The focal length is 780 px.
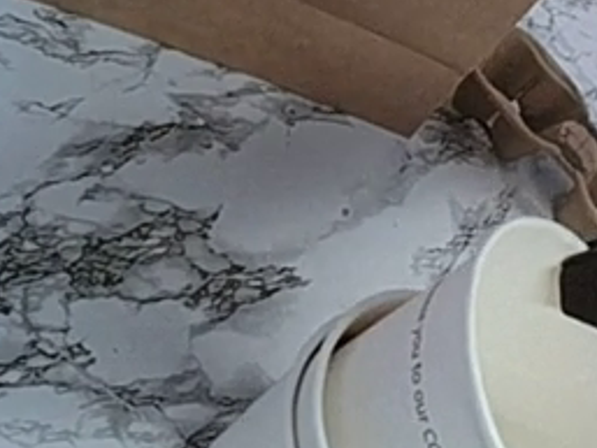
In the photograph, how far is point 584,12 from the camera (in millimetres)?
738

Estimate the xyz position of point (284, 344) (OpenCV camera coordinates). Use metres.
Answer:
(-0.006, 0.058, 0.374)

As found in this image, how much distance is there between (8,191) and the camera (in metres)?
0.341

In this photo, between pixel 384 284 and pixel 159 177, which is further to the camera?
pixel 384 284

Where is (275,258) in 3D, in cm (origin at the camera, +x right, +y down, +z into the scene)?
(-1.2, 1.8, 39.7)

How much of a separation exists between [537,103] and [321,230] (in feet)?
0.768

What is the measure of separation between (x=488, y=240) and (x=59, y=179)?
228 mm

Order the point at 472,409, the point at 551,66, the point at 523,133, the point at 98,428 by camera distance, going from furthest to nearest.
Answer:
the point at 551,66, the point at 523,133, the point at 98,428, the point at 472,409

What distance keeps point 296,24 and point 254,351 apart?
0.179 m

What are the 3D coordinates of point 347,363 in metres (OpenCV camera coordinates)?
(0.014, 0.040, 0.223)

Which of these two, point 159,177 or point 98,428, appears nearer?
point 98,428

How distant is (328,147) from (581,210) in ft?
0.595

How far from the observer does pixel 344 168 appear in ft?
1.490

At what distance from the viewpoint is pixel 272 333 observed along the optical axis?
0.374 m

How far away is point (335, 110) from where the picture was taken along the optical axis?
0.475 metres

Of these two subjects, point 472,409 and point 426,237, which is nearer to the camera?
point 472,409

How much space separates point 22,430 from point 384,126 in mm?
292

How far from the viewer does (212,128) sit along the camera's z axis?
0.420 m

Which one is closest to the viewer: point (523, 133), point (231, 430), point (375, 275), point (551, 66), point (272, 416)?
point (272, 416)

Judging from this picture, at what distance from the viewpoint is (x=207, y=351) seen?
1.155 ft

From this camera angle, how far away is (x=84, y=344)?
0.324 metres

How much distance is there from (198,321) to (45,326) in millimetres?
72

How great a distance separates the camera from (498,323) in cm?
23.1
